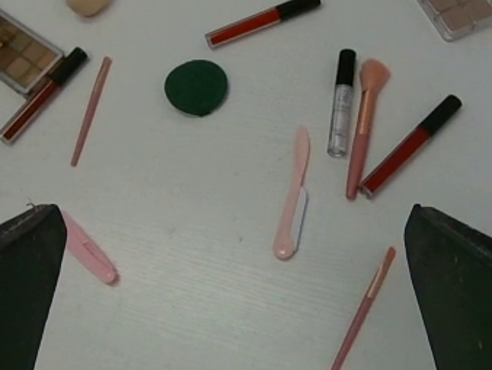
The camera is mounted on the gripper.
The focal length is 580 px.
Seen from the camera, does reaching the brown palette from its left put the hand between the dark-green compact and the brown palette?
no
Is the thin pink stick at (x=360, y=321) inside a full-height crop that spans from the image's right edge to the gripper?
yes
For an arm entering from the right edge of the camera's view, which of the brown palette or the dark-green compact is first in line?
the dark-green compact
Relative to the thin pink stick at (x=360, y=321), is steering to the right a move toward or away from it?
toward
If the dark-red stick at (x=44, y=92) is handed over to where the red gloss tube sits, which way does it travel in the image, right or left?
right
